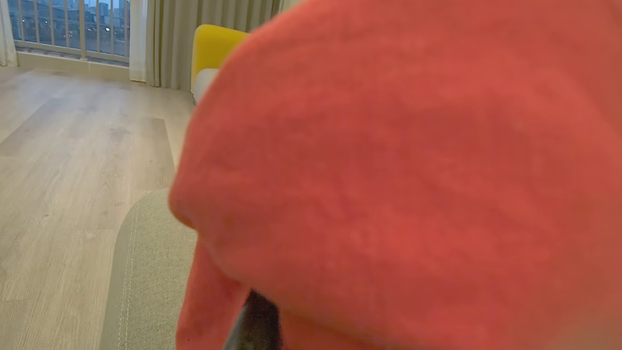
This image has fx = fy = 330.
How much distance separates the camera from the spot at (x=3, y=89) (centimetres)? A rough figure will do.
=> 218 centimetres
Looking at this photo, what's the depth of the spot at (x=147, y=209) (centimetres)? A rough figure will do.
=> 52 centimetres
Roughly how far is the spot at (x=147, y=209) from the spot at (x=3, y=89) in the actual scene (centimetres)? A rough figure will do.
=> 255 centimetres
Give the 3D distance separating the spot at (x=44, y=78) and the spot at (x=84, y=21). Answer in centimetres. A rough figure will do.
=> 86 centimetres
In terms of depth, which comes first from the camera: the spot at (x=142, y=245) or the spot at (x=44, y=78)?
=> the spot at (x=142, y=245)
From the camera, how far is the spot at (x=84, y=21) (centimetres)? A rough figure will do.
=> 321 centimetres
